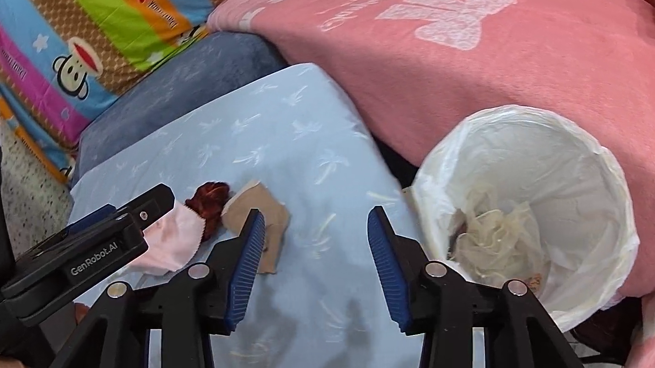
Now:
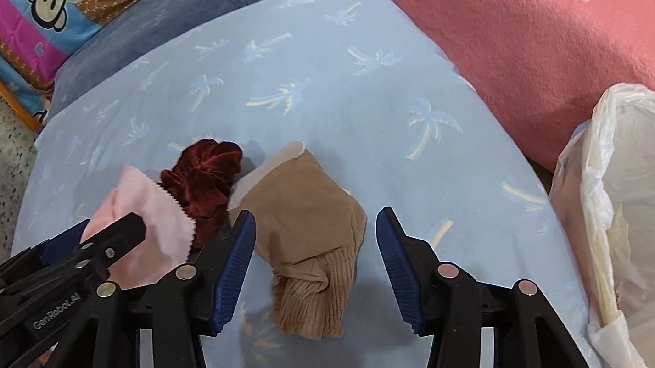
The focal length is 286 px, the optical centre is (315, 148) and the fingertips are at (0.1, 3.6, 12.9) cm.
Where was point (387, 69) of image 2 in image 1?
[313, 133]
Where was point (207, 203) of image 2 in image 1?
[212, 214]
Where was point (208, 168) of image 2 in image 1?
[212, 195]
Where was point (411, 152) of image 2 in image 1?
[318, 181]
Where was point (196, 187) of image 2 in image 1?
[205, 203]
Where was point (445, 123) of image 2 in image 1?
[340, 162]
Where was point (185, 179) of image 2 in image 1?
[199, 202]
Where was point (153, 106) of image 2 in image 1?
[174, 164]
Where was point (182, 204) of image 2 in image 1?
[197, 214]
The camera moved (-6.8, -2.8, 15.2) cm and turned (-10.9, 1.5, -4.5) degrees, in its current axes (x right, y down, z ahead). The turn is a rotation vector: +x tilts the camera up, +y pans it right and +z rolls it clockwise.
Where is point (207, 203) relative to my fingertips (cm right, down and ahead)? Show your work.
Same point in image 1: (212, 214)
Lens distortion: small
Without the rotation = (212, 214) rotated by (10.9, -1.5, 4.5) degrees = (203, 150)
Parallax in y = 150 - 203 = -53 px
Pixels from centre = 150 - 148 = 2 px
Depth = (focal length * move down - pixels from centre * move ahead) / parallax = (286 * (-2.8) - 2 * 15.2) / (-53) = (-800.8 - 30.4) / (-53) = -831.2 / (-53) = 15.7 cm
Right of the camera ~ -6.4 cm
Down from the camera ~ 3.2 cm
Offset = (right, down, depth) - fingertips = (-6.4, 3.2, 15.7) - (0.1, 3.6, 12.9) = (-6.5, -0.4, 2.8) cm
Between the fingers? no
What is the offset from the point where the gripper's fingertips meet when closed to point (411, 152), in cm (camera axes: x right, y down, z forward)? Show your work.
Same point in image 1: (318, 181)
Lens distortion: small
Without the rotation = (318, 181) rotated by (10.9, -1.5, 4.5) degrees = (310, 126)
Parallax in x = 310 - 411 = -101 px
Pixels from centre = 310 - 315 = -5 px
Depth = (focal length * move right - pixels from centre * move ahead) / parallax = (286 * (-6.8) - (-5) * 15.2) / (-101) = (-1944.8 - (-76)) / (-101) = -1868.8 / (-101) = 18.5 cm
Right of the camera ~ 6.4 cm
Down from the camera ~ 0.2 cm
Offset = (right, down, depth) - fingertips = (6.4, 0.2, 18.5) - (0.1, 3.6, 12.9) = (6.3, -3.4, 5.6) cm
Between the fingers? no
